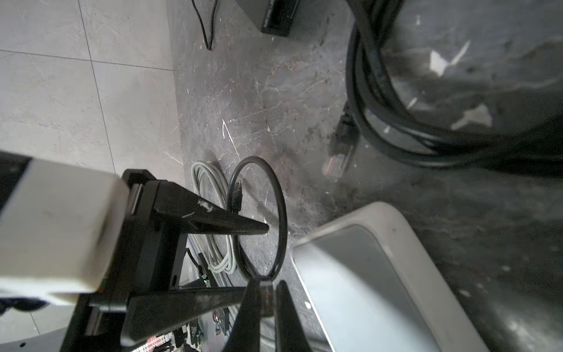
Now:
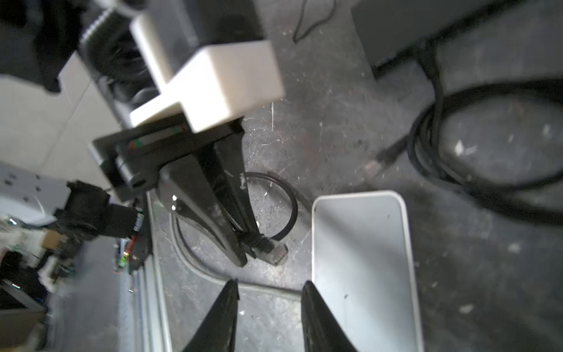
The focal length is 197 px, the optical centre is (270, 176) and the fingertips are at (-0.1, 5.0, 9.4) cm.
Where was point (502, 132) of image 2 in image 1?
out of view
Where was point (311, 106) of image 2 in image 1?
[252, 113]
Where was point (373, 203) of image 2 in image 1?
[347, 242]
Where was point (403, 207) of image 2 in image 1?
[381, 237]
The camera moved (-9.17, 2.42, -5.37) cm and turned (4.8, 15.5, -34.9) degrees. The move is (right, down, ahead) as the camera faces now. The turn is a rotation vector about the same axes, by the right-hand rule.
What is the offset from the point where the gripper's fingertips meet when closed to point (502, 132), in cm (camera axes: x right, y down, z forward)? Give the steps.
Same point in image 1: out of view, so can't triangulate
Estimated depth ≈ 14.1 cm
Right of the camera ≈ 16.6 cm
Down from the camera ≈ -2.9 cm
From the fingertips = (right, down, depth) - fingertips = (16.6, -2.9, 14.1) - (-0.1, 5.0, 9.4) = (16.7, -7.9, 4.7) cm
Would the fingertips close on that exact spot? no
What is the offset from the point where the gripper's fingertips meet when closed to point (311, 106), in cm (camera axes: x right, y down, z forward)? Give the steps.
Same point in image 1: (252, 113)
Lens distortion: small
Corrected for the turn = (252, 113) rotated by (-4.8, -15.5, 34.9) degrees = (236, 113)
Shift in x = 236 - 311 = -75 px
Pixels from centre = 236 - 270 = -34 px
Depth = (focal length * move right - pixels from centre * move ahead) / shift = (197 * (-9.17) - (-34) * (-5.37)) / (-75) = (-1806.49 - 182.58) / (-75) = -1989.07 / (-75) = 26.5 cm
Right of the camera ≈ 5.6 cm
Down from the camera ≈ -8.8 cm
From the fingertips = (right, down, depth) - fingertips = (5.6, -8.8, 26.5) - (-0.1, 5.0, 9.4) = (5.7, -13.8, 17.1) cm
Would the fingertips close on that exact spot? no
